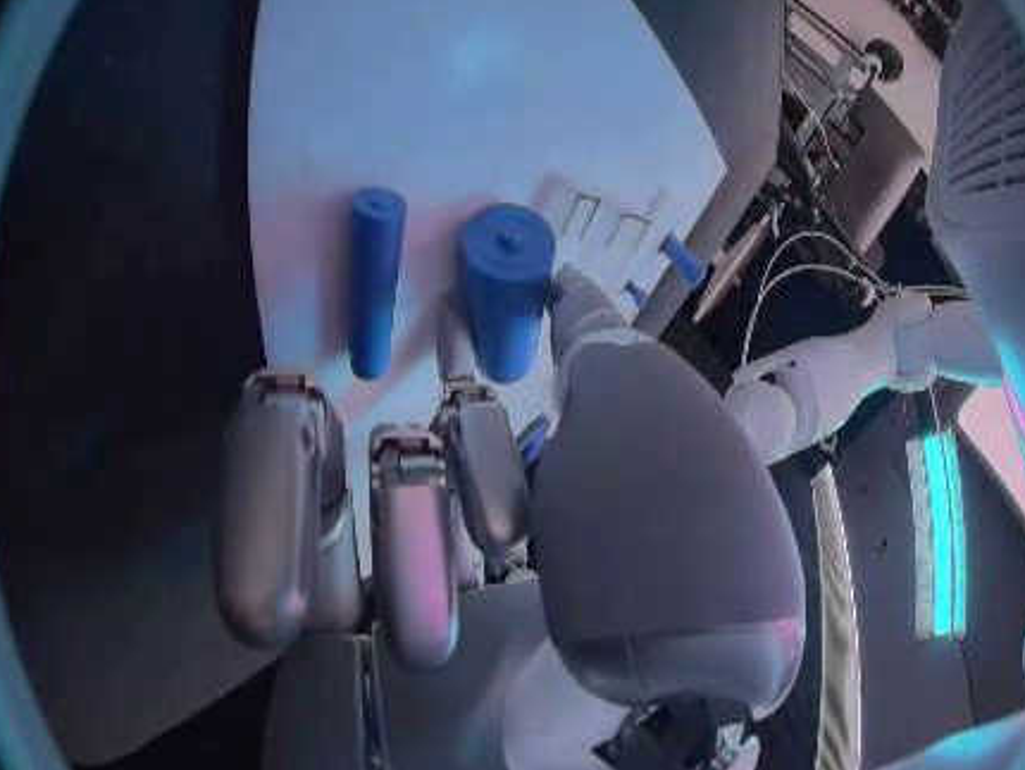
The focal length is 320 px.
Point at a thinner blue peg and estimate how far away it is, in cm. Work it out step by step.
Pixel: (373, 277)
Opposite edges: (377, 189), (377, 377)
Size in pixels = 377 − 189 = 188 px
Actual size ≈ 4.8 cm
Distance from the camera = focal length × actual size / size in pixels = 320 × 4.8 / 188 = 8.2 cm
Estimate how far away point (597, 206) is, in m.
0.134
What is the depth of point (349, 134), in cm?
6.1
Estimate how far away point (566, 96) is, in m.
0.099
